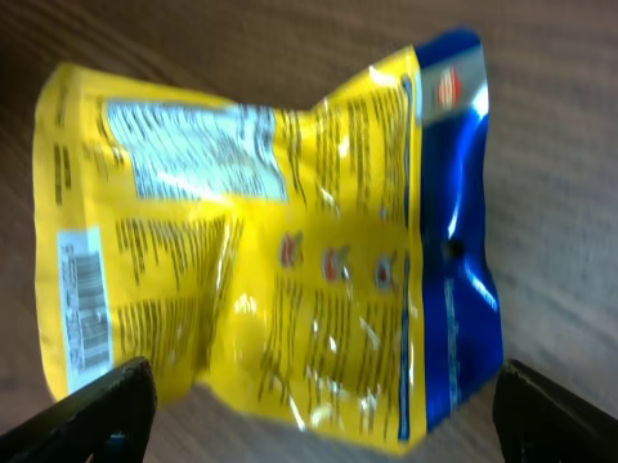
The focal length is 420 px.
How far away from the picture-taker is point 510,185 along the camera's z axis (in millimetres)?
140

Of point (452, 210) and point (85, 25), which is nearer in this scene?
point (452, 210)

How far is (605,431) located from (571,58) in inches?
5.00

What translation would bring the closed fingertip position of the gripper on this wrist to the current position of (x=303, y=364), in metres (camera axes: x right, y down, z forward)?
(-0.005, 0.010, 0.044)

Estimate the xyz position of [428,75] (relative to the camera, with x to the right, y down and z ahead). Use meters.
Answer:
(0.040, -0.052, 0.137)

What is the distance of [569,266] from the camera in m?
0.131

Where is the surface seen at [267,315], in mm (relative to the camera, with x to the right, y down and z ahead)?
(-14, 29, 144)

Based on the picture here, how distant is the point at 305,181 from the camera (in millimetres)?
143

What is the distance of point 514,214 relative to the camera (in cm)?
13.8

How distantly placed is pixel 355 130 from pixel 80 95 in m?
0.098

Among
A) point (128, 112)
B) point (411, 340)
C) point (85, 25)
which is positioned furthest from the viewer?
point (85, 25)

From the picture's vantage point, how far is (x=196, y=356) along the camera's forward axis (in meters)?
0.143

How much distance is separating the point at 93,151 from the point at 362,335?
0.109 meters

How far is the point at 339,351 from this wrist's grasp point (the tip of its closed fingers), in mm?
42

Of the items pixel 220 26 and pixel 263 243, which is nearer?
pixel 263 243

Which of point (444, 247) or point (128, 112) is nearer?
point (444, 247)

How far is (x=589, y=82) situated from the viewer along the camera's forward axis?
0.136m

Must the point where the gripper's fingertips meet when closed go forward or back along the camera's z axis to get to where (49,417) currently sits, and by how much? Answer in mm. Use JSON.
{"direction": "back", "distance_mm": 28}

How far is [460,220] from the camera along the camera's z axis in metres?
0.130

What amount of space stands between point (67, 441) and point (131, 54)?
186mm

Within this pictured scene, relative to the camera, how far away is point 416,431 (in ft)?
0.417

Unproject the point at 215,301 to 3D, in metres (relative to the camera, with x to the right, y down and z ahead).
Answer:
(-0.033, 0.025, 0.149)

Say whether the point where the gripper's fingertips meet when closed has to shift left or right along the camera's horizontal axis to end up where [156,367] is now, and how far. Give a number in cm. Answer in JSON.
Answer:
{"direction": "left", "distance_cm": 5.0}

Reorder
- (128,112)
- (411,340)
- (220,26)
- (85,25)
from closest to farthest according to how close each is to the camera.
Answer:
1. (411,340)
2. (128,112)
3. (220,26)
4. (85,25)

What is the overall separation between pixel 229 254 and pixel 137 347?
0.143 feet

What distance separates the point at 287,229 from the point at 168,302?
0.046 metres

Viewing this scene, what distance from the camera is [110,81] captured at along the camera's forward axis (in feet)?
0.514
